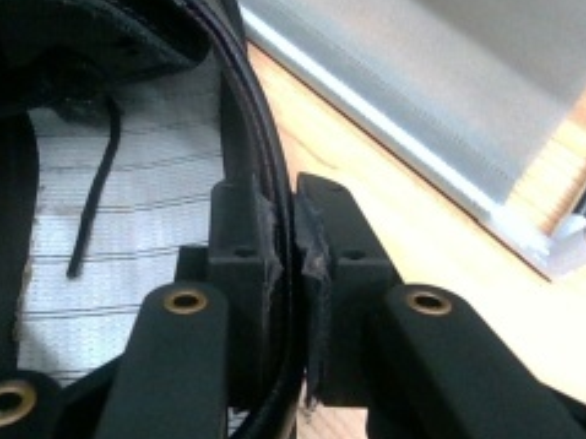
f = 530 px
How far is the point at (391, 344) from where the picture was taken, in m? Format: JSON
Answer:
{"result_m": 0.071}
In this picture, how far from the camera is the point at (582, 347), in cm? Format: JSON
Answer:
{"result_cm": 21.0}
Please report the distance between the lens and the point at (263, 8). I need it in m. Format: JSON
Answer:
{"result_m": 0.238}
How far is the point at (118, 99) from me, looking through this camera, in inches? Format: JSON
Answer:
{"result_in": 7.5}
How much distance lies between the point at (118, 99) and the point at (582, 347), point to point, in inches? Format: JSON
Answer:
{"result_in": 7.6}
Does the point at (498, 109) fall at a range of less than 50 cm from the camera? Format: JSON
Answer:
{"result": true}
